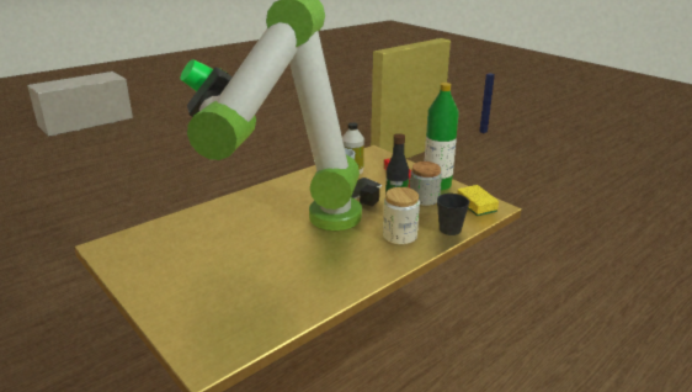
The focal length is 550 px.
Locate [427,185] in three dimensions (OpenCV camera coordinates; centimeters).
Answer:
(22.6, -2.9, 149.9)

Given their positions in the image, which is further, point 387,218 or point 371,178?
point 371,178

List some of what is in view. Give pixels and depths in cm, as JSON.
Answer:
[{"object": "jar", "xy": [400, 215], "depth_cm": 131.6}, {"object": "bottle", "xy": [442, 133], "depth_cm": 153.7}, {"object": "sponge", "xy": [479, 200], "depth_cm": 149.4}]

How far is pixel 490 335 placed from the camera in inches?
77.27

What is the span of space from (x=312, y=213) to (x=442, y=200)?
34.1cm

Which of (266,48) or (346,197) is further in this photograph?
(346,197)

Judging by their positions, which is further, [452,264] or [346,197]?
[452,264]

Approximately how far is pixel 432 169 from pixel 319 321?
1.921ft

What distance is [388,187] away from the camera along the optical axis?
4.702 ft

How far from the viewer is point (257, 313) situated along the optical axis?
3.732 feet

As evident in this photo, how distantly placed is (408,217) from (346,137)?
0.44 meters

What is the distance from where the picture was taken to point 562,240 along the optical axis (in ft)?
8.25

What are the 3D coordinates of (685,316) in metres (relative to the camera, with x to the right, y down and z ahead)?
(1.294, 0.458, 2.046)

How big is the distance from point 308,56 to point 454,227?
555 mm

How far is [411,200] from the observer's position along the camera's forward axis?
1.31 meters

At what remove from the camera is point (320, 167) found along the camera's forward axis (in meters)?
1.38

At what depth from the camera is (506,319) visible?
6.684 feet

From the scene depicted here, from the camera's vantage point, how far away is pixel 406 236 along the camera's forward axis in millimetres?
1345
